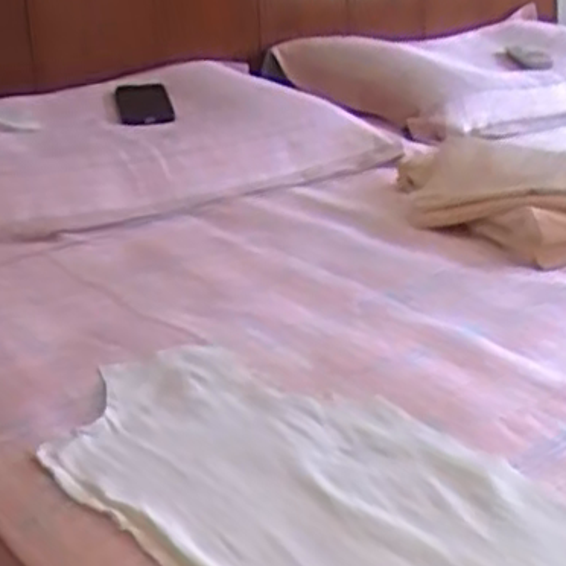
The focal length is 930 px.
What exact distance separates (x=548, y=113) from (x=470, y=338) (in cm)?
104.3

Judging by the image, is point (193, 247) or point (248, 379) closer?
point (248, 379)

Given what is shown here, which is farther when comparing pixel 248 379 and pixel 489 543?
pixel 248 379

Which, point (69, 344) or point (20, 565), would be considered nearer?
point (20, 565)

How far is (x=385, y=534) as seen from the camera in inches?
21.65

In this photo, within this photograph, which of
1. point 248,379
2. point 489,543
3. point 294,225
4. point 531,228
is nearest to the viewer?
point 489,543

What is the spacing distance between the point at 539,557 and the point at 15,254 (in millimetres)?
653

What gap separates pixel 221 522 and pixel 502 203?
613mm

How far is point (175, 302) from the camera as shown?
0.872 meters

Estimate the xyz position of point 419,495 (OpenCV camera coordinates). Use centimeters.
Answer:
(8.5, 13.3, 58.7)

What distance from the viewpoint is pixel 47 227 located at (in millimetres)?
1042

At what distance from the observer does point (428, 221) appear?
111.6cm

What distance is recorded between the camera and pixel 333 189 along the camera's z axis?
1.306m

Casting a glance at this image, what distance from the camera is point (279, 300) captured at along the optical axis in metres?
0.903

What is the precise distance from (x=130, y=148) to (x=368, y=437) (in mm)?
703

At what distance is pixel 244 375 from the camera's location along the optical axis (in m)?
0.733

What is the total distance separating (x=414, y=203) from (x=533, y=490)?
0.595 meters

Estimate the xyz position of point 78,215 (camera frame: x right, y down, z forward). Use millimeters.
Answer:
(-237, -79, 1078)

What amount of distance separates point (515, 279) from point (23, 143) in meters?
0.638

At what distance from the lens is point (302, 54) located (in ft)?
6.022

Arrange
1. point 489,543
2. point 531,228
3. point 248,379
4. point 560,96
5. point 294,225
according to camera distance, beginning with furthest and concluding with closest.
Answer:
point 560,96, point 294,225, point 531,228, point 248,379, point 489,543

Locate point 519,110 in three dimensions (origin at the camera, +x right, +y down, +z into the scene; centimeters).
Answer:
(43.1, -31.5, 167.9)

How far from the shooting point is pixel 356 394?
2.355ft
